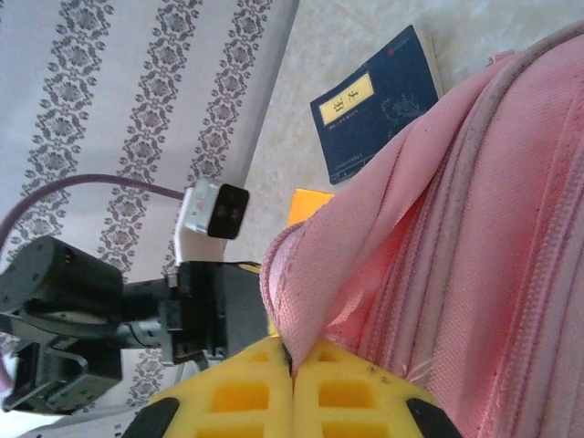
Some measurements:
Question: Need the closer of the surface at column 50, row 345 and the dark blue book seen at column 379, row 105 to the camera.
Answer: surface at column 50, row 345

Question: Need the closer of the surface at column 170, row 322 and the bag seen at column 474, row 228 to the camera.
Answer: bag seen at column 474, row 228

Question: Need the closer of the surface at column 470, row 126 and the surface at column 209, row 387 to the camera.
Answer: surface at column 209, row 387

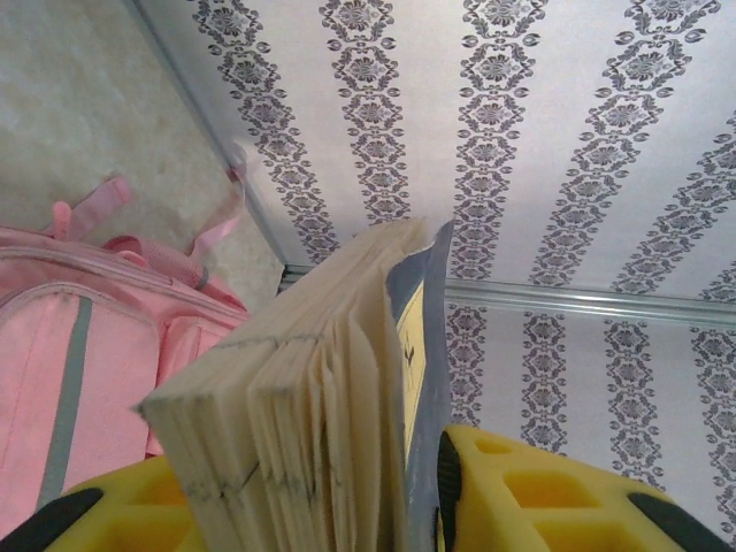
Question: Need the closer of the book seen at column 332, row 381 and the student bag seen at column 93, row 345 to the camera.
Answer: book

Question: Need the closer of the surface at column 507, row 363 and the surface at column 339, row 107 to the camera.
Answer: surface at column 339, row 107

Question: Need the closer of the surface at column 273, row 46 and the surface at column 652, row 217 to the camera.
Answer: surface at column 273, row 46

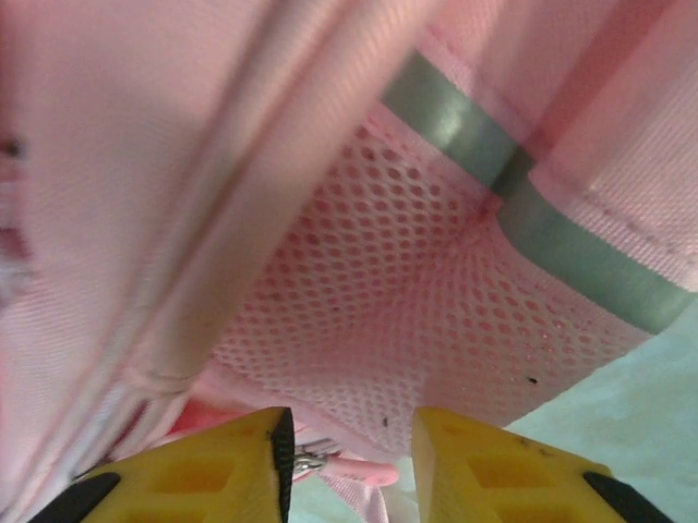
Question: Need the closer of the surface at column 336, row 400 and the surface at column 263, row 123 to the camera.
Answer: surface at column 263, row 123

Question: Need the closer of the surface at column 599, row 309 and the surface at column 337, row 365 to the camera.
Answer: surface at column 599, row 309

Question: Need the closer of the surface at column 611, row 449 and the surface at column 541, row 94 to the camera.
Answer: surface at column 541, row 94

